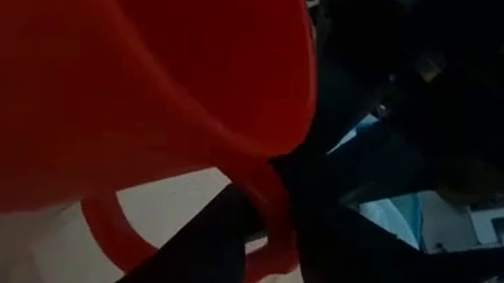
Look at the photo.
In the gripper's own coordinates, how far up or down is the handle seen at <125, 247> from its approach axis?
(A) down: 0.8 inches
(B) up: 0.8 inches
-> A
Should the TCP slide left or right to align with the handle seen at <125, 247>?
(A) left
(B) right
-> A
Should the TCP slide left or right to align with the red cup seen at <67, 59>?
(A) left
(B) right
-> A
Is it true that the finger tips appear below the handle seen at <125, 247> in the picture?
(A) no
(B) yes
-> A
